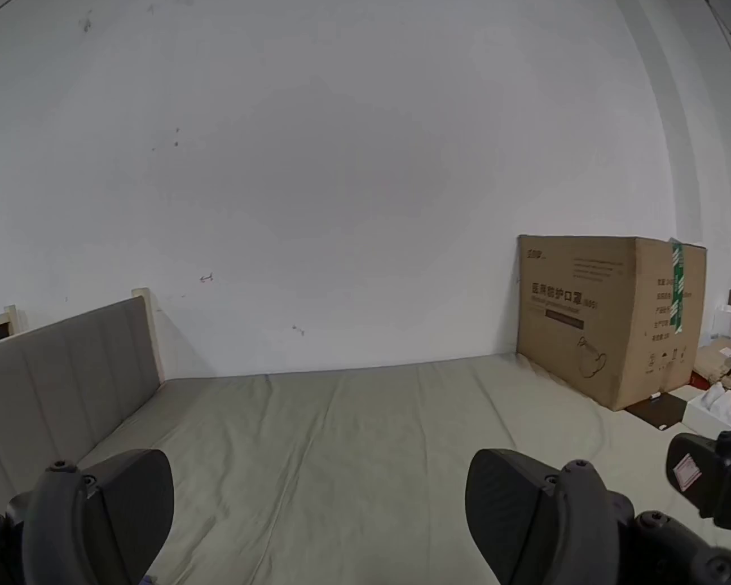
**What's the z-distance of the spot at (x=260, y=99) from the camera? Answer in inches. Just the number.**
40.6

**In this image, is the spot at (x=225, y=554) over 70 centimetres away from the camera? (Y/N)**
N

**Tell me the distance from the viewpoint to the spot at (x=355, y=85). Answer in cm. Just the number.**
107.7

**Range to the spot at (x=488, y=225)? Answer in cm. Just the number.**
122.6

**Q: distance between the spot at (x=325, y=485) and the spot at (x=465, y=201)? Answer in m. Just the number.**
1.083

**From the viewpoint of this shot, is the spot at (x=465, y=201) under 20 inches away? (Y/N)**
N

